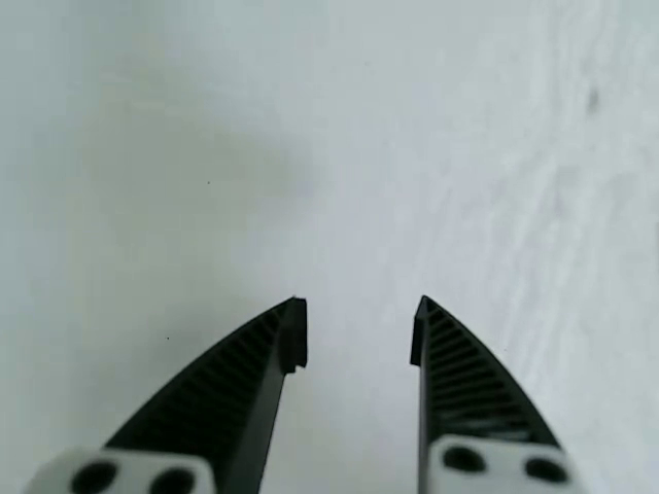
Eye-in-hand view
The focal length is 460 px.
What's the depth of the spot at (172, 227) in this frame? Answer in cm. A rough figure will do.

Around 23 centimeters.

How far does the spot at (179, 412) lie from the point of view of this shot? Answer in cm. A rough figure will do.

Estimated at 9 centimeters.

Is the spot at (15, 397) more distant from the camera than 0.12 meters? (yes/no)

Yes.

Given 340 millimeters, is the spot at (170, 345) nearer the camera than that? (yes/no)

Yes.

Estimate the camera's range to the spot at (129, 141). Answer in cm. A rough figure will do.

The camera is 23 centimeters from the spot at (129, 141).

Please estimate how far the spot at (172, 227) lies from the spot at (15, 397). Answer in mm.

Roughly 140 millimeters.

